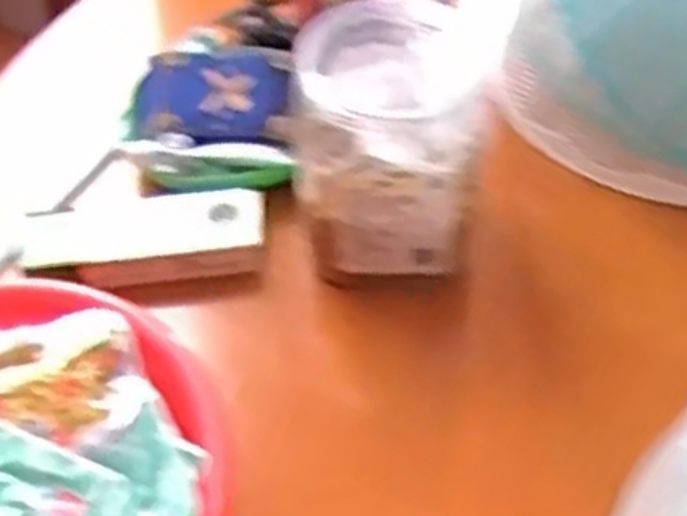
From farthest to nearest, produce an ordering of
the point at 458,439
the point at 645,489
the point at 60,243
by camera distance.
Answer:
the point at 60,243 → the point at 458,439 → the point at 645,489

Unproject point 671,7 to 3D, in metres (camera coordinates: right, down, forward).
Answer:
(0.188, -0.144, 0.676)

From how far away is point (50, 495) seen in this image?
0.496 meters

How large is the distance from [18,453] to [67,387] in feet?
0.134

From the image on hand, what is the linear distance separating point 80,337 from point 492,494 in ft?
0.734

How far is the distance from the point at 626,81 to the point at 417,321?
0.186 meters

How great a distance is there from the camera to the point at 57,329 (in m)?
0.555

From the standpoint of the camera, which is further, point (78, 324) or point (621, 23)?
point (621, 23)

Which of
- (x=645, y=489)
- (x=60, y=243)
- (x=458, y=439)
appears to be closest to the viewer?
(x=645, y=489)

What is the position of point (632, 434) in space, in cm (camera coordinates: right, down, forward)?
(15.2, 9.3, 62.0)

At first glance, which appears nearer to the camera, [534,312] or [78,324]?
[78,324]

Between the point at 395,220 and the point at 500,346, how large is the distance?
0.316 ft

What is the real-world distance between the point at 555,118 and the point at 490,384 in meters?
0.186

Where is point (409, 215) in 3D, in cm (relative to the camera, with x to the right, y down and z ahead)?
(3.6, -2.3, 63.5)

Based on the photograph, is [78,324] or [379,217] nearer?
[78,324]

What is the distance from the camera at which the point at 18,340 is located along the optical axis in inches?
21.65

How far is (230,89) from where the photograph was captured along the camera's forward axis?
749mm

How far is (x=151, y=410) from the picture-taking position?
1.752 ft

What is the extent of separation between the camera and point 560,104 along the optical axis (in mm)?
728

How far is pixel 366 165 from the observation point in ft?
2.046

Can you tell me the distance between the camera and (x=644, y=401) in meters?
0.634

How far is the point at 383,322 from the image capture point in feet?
2.187

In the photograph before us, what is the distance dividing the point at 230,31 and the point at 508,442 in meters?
0.379
